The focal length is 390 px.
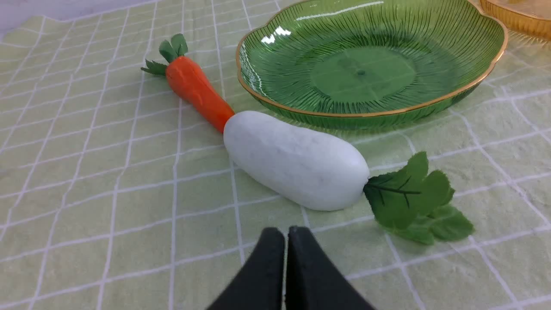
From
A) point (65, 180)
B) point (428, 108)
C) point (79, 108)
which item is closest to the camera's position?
point (428, 108)

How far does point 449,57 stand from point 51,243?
1.269 feet

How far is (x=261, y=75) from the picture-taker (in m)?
0.401

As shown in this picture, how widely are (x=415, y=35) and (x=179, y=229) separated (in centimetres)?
32.1

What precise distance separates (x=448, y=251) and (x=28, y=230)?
0.313m

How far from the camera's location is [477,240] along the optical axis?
0.243 m

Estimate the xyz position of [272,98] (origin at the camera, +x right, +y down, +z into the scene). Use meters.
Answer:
(-0.004, -0.061, 0.382)

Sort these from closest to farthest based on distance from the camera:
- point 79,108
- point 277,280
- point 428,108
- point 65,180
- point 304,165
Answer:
point 277,280 < point 304,165 < point 428,108 < point 65,180 < point 79,108

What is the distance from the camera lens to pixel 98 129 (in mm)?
408

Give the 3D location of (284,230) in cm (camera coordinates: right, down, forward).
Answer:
(0.5, 4.9, 27.0)

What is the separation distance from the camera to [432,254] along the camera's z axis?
24.0cm

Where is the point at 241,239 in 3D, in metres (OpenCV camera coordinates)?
(-0.025, 0.056, 0.271)

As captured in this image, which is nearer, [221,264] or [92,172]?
[221,264]

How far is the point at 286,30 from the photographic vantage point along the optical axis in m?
0.442

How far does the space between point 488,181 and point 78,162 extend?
1.147 ft

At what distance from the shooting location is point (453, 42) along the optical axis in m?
0.390

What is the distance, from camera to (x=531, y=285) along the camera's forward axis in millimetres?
217

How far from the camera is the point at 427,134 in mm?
316

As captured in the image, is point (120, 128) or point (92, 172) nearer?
point (92, 172)

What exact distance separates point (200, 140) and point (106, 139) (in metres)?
0.102

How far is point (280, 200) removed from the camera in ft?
0.956

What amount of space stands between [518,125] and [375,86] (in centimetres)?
12.8

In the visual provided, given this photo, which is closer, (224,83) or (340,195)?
(340,195)
